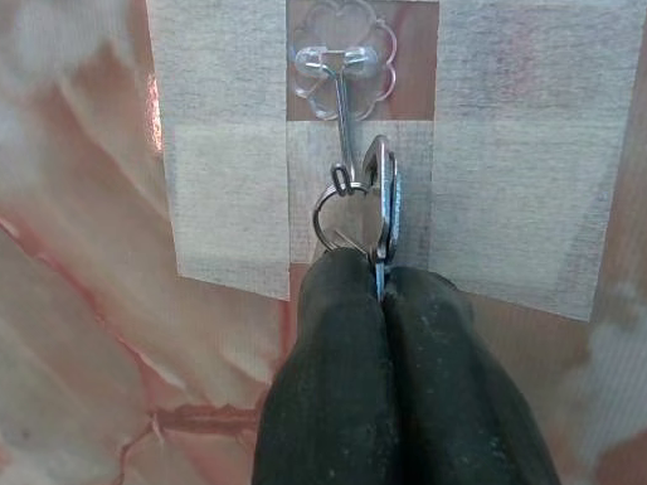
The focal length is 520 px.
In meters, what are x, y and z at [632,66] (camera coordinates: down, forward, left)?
(-0.031, 0.087, -0.054)

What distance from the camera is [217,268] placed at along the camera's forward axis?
0.443ft

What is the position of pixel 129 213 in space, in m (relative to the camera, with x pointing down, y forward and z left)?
(-0.008, 0.140, 0.053)

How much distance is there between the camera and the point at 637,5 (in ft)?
0.274

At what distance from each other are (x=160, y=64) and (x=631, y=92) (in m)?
0.098

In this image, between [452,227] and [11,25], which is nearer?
[452,227]

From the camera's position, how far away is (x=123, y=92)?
0.125 m

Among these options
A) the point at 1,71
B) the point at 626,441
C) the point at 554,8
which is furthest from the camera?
the point at 1,71

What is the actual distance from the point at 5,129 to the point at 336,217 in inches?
3.95

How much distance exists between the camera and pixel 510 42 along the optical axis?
0.092 meters

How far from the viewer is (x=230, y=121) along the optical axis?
0.384 feet

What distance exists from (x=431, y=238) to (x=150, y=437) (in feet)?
0.418

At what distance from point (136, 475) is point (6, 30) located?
152 millimetres

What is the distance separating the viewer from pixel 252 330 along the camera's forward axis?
13.9 centimetres

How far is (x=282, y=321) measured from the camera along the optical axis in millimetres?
134

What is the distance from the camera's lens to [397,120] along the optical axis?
0.104m

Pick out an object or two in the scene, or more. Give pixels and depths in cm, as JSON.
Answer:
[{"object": "keys", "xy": [380, 209], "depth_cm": 10.8}]

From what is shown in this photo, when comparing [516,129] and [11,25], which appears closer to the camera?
[516,129]
